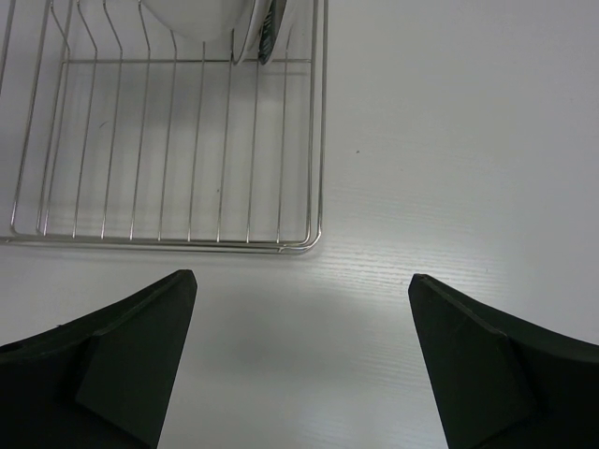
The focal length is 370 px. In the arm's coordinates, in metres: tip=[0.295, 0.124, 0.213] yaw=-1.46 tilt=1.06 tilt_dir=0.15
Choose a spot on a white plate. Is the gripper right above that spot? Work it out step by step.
White plate: pixel (248, 27)
Spot straight below the gripper: (320, 294)
Error right in the picture ≈ -0.051 m
Error up in the picture ≈ 0.217 m
Picture right, in the arm's axes = (cos(yaw), sin(yaw)) = (cos(-1.46), sin(-1.46)) = (0.111, -0.994)
Picture up, in the arm's axes = (-sin(yaw), cos(yaw)) = (0.994, 0.111)
Move = error right × picture right + error up × picture up = -0.051 × (0.111, -0.994) + 0.217 × (0.994, 0.111) = (0.210, 0.075) m
Target = tip + move = (0.295, 0.124) + (0.210, 0.075) = (0.505, 0.199) m
Distance to move = √(0.210² + 0.075²) = 0.223 m
Lined up (within 0.02 m)? 0.223 ≥ 0.02, so no
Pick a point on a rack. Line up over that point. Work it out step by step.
Rack: pixel (146, 142)
Spot straight below the gripper: (320, 294)
Error right in the picture ≈ -0.187 m
Error up in the picture ≈ 0.167 m
Picture right, in the arm's axes = (cos(yaw), sin(yaw)) = (cos(-1.46), sin(-1.46)) = (0.111, -0.994)
Picture up, in the arm's axes = (-sin(yaw), cos(yaw)) = (0.994, 0.111)
Move = error right × picture right + error up × picture up = -0.187 × (0.111, -0.994) + 0.167 × (0.994, 0.111) = (0.145, 0.204) m
Target = tip + move = (0.295, 0.124) + (0.145, 0.204) = (0.440, 0.328) m
Distance to move = √(0.145² + 0.204²) = 0.250 m
Lined up before moving (within 0.02 m)? 0.250 ≥ 0.02, so no
